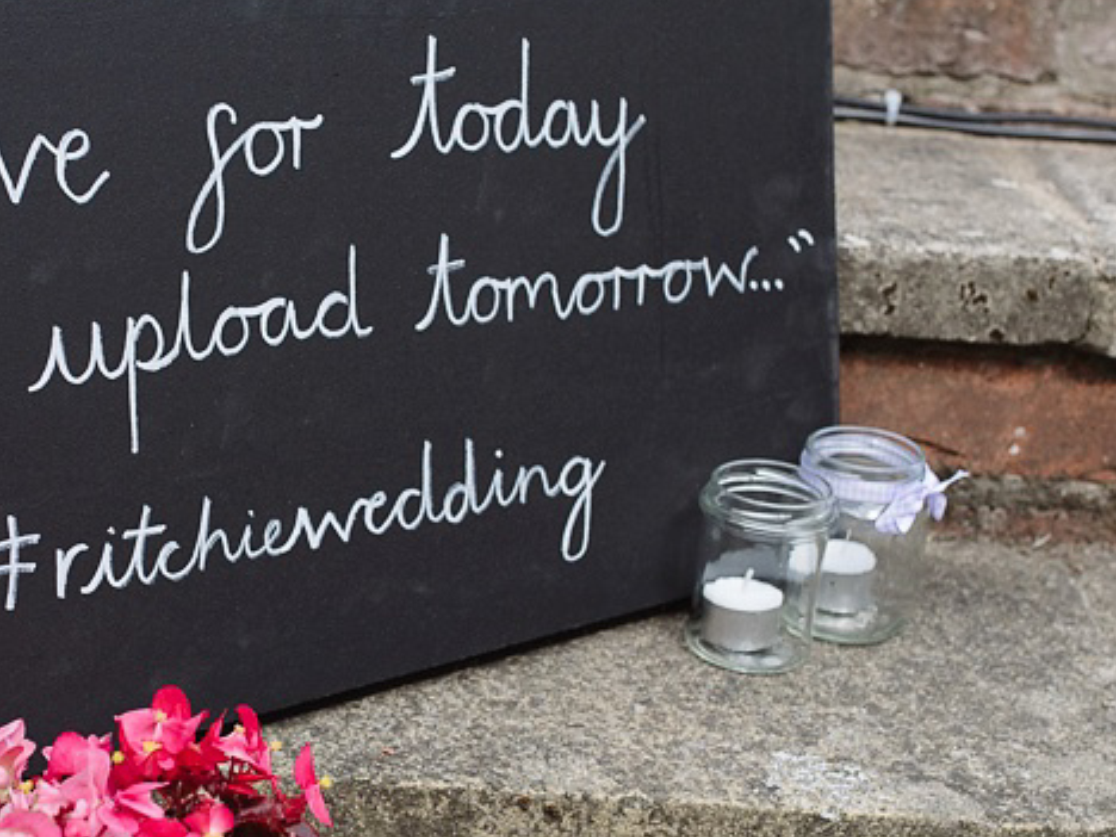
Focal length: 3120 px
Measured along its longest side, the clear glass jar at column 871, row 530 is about 0.12 meters.
